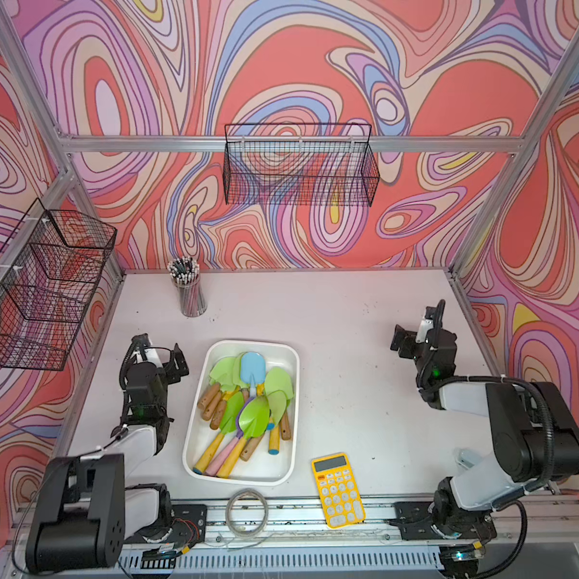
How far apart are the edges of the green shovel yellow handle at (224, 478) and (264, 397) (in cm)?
19.7
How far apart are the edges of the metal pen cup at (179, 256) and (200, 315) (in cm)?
19.5
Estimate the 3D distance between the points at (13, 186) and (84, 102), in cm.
26.6
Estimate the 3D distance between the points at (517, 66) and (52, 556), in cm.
122.0
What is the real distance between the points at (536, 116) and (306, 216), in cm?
61.5
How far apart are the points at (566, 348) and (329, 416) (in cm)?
56.1
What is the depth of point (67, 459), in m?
0.46
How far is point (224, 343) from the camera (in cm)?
95.8
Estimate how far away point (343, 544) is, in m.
0.73
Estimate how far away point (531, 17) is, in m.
0.73
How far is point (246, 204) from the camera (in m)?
1.07
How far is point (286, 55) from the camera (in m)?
0.79
